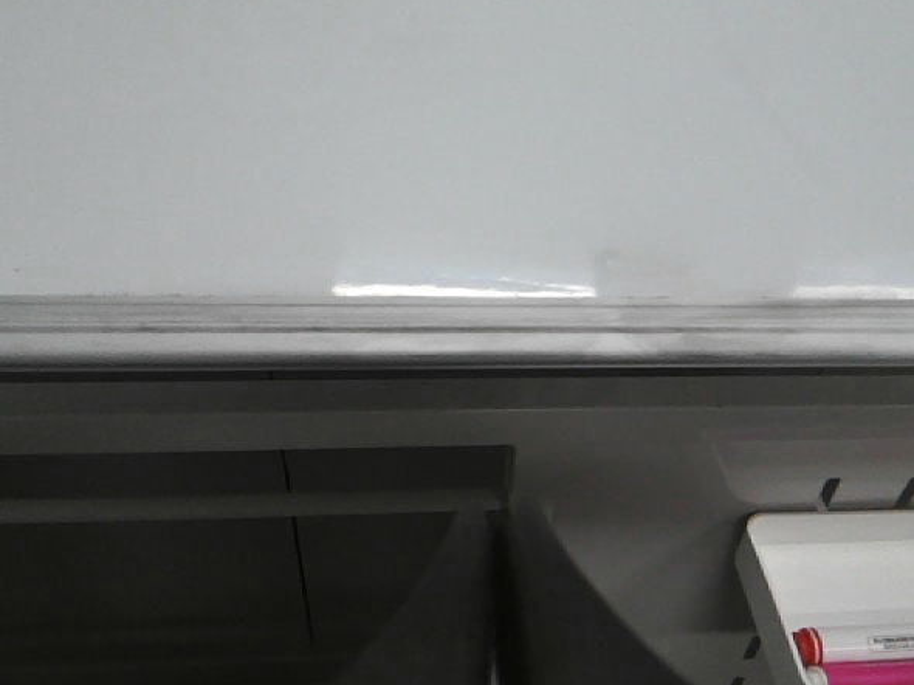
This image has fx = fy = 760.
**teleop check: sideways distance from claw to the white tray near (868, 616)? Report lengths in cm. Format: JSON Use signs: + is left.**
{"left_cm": -16.4}

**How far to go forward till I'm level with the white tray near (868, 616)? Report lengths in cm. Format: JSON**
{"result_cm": 17.5}

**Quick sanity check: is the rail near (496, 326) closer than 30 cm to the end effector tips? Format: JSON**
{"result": true}

